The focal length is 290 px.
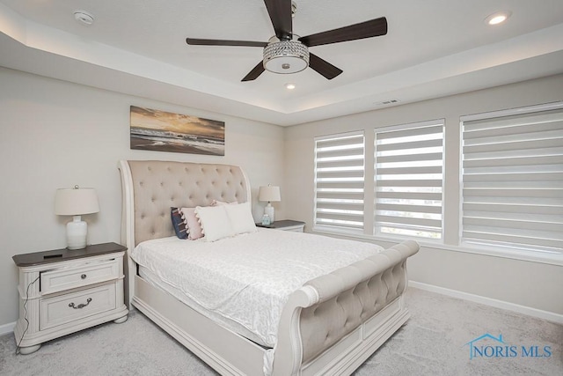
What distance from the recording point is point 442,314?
9.74 feet

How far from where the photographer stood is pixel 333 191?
4.61 meters

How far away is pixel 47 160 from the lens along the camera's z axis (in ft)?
9.16

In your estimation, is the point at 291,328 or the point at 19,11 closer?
the point at 291,328

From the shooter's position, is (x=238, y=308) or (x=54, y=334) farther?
(x=54, y=334)

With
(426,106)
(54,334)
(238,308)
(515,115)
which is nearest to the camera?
(238,308)

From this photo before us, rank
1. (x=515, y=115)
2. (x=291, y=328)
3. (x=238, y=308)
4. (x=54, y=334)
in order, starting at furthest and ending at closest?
1. (x=515, y=115)
2. (x=54, y=334)
3. (x=238, y=308)
4. (x=291, y=328)

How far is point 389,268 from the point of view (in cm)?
228

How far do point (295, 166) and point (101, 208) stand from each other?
3.05 meters

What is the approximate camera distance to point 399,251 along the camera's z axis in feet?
8.03

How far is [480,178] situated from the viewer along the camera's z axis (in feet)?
10.7

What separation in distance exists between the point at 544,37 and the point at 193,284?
3.49 m

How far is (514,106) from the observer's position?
3023mm

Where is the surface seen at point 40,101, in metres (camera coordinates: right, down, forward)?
(-2.30, -0.83, 2.76)

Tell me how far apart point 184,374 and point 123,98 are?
290 cm

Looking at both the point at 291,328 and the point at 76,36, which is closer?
the point at 291,328

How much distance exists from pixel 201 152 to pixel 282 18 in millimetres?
2626

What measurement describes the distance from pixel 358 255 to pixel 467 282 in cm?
182

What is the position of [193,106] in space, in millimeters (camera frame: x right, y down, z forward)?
(-1185, -1096, 3865)

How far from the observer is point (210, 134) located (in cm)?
414

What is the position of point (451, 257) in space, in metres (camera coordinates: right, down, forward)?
(2.04, 0.83, 3.46)

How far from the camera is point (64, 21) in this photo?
7.41ft

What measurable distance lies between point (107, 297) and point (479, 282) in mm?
3923
